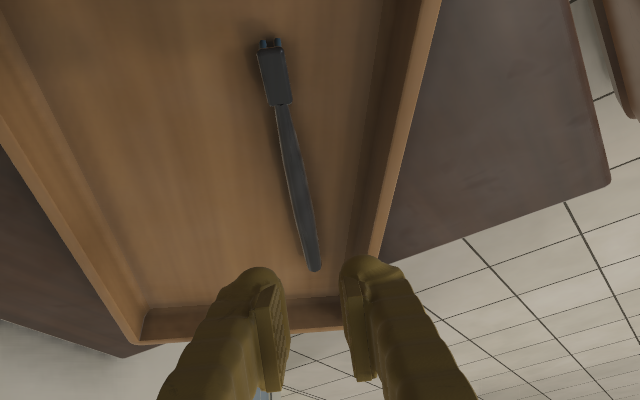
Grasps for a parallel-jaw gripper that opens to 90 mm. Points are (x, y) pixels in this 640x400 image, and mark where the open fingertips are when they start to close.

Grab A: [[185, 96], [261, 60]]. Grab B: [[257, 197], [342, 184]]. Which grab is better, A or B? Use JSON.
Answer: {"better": "B", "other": "finger_hits_object"}

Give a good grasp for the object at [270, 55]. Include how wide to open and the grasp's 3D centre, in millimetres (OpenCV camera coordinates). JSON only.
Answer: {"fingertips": [[265, 179], [328, 169]], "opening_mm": 33, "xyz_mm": [-12, -13, 288]}

